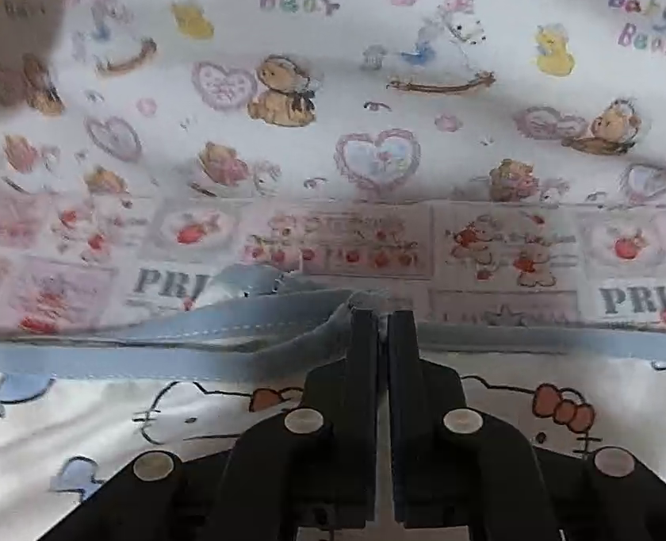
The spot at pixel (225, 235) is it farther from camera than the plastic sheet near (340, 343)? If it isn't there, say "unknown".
unknown
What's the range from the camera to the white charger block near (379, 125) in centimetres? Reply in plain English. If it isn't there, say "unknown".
unknown
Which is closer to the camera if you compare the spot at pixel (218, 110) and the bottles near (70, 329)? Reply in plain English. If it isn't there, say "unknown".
unknown
Please verify whether the lens is less than 10 centimeters from the spot at pixel (337, 174).
no
How far away from the viewer does the light blue waistband near (220, 323) sit in centimetres? Reply in plain English. If it isn't there, say "unknown".
15.1 centimeters, roughly.
whats closer to the camera the patterned bed sheet near (380, 45) or the spot at pixel (156, 74)
Reply in plain English. If it isn't there, say "unknown".
The closer one is the patterned bed sheet near (380, 45).
